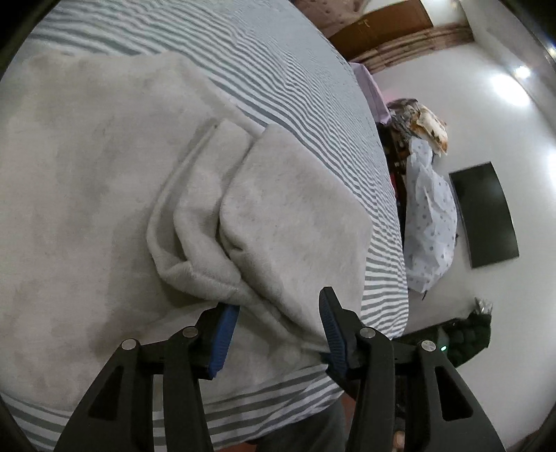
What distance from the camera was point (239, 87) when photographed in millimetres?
196

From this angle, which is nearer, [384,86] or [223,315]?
[223,315]

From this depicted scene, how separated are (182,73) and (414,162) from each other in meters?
1.793

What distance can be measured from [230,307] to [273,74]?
0.319 m

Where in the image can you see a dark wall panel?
(483, 216)

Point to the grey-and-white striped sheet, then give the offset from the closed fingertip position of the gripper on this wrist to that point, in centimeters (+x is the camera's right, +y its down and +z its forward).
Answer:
(288, 87), offset (1.8, -26.8, 15.1)

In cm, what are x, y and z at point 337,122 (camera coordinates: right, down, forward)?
(12.9, -24.1, 40.4)

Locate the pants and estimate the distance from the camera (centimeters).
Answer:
(115, 181), 10.2 centimeters

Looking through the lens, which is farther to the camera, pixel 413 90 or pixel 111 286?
pixel 413 90

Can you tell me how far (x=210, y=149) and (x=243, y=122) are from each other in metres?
0.058

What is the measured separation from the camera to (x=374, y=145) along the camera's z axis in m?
0.671

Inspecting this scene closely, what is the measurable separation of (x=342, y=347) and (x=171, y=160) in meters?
0.154

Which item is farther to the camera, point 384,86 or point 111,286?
point 384,86

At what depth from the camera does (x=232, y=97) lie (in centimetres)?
18.5

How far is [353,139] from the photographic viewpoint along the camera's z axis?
18.19 inches

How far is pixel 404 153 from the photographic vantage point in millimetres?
1543

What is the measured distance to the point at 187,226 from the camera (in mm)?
111

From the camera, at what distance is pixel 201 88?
146 mm

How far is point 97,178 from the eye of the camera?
0.304 ft

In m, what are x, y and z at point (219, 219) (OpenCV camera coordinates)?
(-0.035, -0.009, 0.124)
